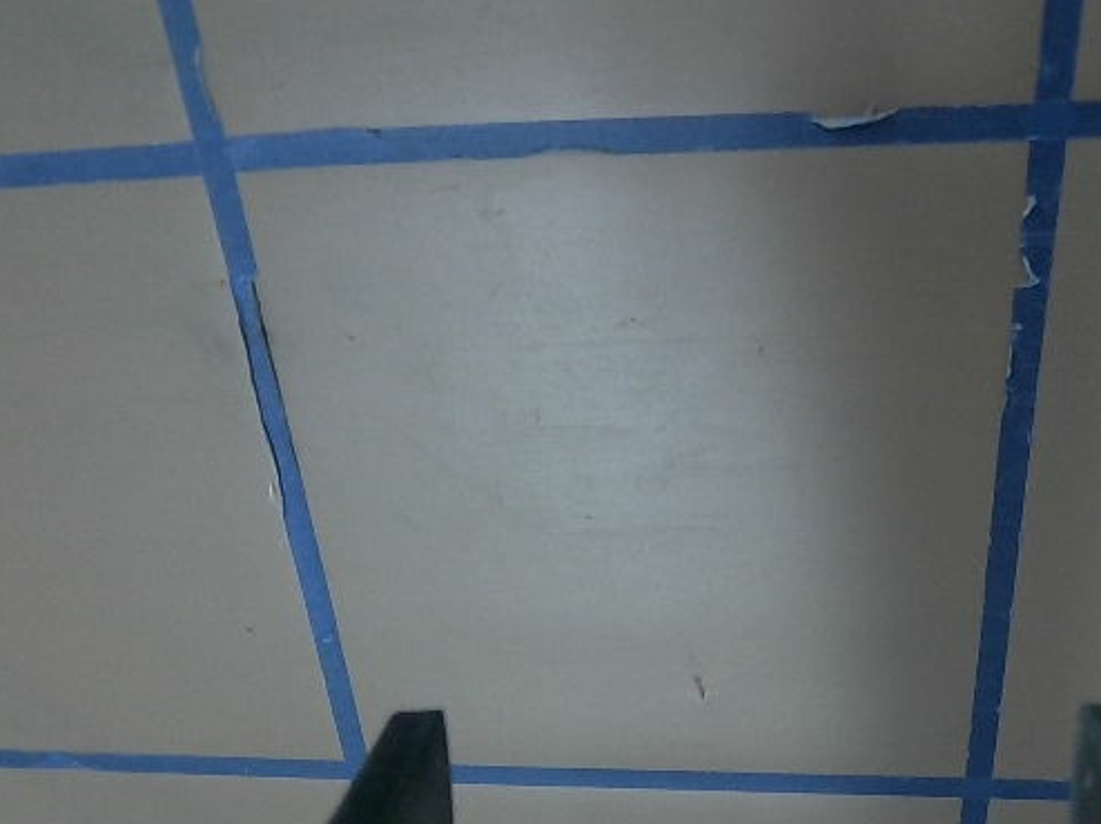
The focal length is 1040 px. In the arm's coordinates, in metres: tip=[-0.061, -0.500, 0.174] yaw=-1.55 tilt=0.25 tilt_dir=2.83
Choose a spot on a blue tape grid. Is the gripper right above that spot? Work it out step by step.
Blue tape grid: pixel (1055, 121)
Going straight down, the gripper lands at: (779, 355)
Offset right in the picture ≈ 0.073 m
Offset up in the picture ≈ 0.067 m
Picture right, in the arm's axes = (cos(yaw), sin(yaw)) = (cos(-1.55), sin(-1.55)) = (0.021, -1.000)
Picture up, in the arm's axes = (-sin(yaw), cos(yaw)) = (1.000, 0.021)
Move = offset right × picture right + offset up × picture up = 0.073 × (0.021, -1.000) + 0.067 × (1.000, 0.021) = (0.069, -0.072) m
Goal = tip + move = (-0.061, -0.500) + (0.069, -0.072) = (0.008, -0.572) m
Length of the move = √(0.069² + (-0.072)²) = 0.100 m
Lined up (within 0.02 m)? 0.100 ≥ 0.02, so no
